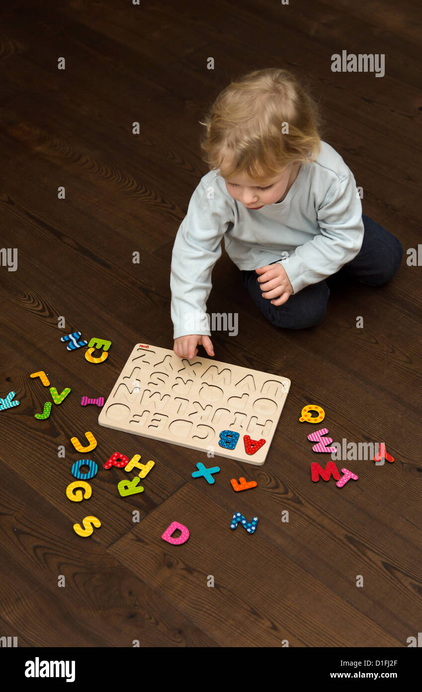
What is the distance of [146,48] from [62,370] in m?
1.12

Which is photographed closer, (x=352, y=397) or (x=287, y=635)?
(x=287, y=635)

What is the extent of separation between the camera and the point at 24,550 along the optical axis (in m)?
0.98

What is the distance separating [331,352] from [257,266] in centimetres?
20

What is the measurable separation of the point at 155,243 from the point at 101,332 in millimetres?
257

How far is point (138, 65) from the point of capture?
71.6 inches

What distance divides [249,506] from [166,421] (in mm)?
194

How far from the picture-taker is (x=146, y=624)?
0.91 m

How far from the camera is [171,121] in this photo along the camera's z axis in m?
1.67

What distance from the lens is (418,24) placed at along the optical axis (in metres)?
1.95

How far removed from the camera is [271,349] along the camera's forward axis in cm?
121

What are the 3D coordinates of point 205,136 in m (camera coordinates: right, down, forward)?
(-0.01, -0.50, 1.61)

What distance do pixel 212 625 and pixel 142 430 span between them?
320 mm

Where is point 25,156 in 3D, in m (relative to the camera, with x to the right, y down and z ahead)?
(-0.44, -0.45, 1.58)

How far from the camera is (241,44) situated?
6.16 ft

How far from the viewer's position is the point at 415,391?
1146 mm

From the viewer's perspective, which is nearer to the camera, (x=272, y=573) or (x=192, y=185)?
(x=272, y=573)

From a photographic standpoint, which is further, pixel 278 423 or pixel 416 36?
pixel 416 36

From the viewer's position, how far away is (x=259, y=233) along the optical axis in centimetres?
116

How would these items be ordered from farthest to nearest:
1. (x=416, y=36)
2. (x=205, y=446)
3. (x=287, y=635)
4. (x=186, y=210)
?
(x=416, y=36)
(x=186, y=210)
(x=205, y=446)
(x=287, y=635)

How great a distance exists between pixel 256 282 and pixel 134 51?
98 cm

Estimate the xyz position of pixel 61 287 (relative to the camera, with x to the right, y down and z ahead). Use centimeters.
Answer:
(-29, -11, 132)

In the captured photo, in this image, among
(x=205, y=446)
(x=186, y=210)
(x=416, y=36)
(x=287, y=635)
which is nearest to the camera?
(x=287, y=635)
